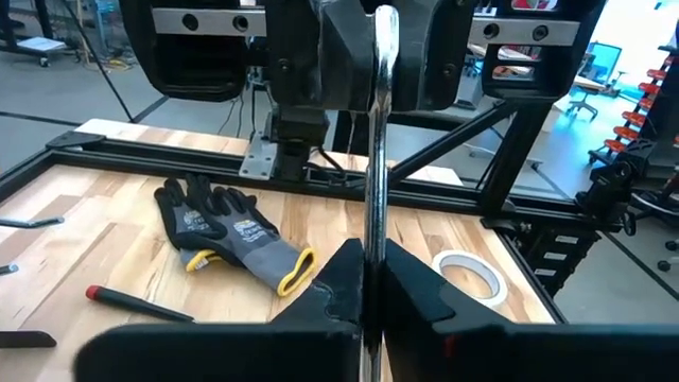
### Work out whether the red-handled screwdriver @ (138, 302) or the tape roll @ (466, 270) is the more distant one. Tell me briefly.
Farther: the tape roll

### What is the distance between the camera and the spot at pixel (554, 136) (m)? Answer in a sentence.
That's 4.001 metres.

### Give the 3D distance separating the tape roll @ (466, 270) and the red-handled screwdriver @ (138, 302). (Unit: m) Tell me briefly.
~0.405 metres

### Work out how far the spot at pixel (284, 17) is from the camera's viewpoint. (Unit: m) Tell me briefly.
0.122 metres, roughly.

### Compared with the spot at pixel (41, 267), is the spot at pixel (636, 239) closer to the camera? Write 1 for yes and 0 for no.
0

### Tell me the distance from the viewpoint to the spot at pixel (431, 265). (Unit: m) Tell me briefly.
0.465 metres or so.

